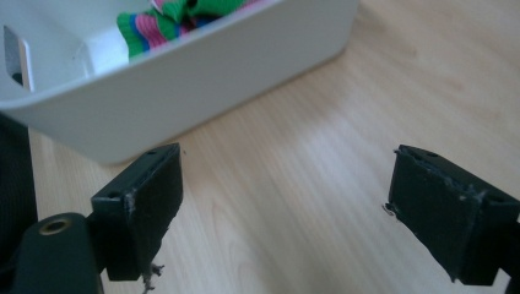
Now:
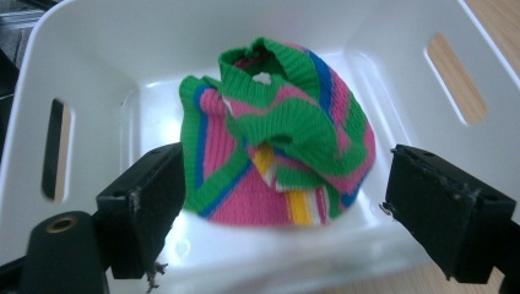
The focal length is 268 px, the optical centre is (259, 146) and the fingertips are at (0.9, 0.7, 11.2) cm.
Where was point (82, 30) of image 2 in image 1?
out of view
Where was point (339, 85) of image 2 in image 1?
out of view
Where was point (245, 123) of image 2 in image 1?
[168, 5]
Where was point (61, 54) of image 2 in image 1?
out of view
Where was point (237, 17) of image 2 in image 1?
out of view
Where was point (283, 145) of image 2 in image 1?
[195, 6]
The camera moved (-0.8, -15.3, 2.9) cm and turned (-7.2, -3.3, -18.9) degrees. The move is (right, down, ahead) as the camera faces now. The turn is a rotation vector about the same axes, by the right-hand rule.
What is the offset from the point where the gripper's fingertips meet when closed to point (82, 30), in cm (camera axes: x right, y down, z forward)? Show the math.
Match in image 1: out of view, so can't triangulate
Depth by eye: about 19.5 cm
Right of the camera: about -13.0 cm
Down from the camera: about -8.6 cm
From the fingertips = (right, down, depth) - fingertips = (-13.0, -8.6, 19.5) - (0.9, 0.7, 11.2) = (-13.9, -9.3, 8.3) cm
Between the fingers? no
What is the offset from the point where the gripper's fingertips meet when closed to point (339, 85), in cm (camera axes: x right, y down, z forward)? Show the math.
Match in image 1: out of view, so can't triangulate
Depth by eye: about 20.7 cm
Right of the camera = (x - centre x) * depth / focal length = (339 - 259) * 20.7 / 268 = 6.2 cm
Down from the camera = (y - centre y) * depth / focal length = (85 - 146) * 20.7 / 268 = -4.7 cm
From the fingertips = (right, down, depth) - fingertips = (6.2, -4.7, 20.7) - (0.9, 0.7, 11.2) = (5.3, -5.4, 9.5) cm
Between the fingers? no
